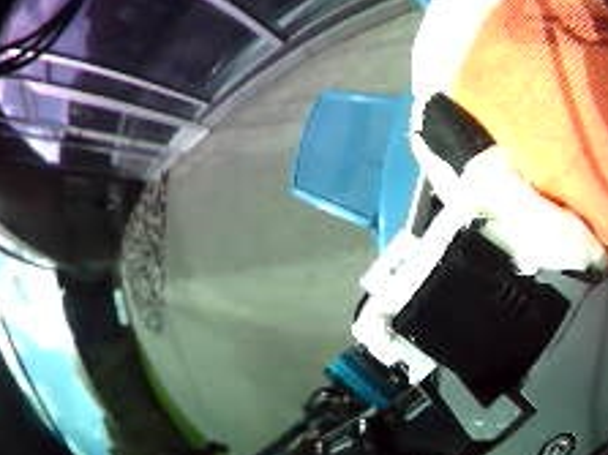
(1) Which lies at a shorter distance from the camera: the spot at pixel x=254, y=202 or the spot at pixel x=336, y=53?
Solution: the spot at pixel x=336, y=53
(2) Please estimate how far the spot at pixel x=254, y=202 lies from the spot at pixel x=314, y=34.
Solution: 1.43m
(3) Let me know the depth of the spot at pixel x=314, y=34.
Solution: 1.08m
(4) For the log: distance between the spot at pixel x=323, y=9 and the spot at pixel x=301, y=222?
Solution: 1.53m
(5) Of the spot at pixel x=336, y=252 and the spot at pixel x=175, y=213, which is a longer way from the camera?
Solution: the spot at pixel x=175, y=213
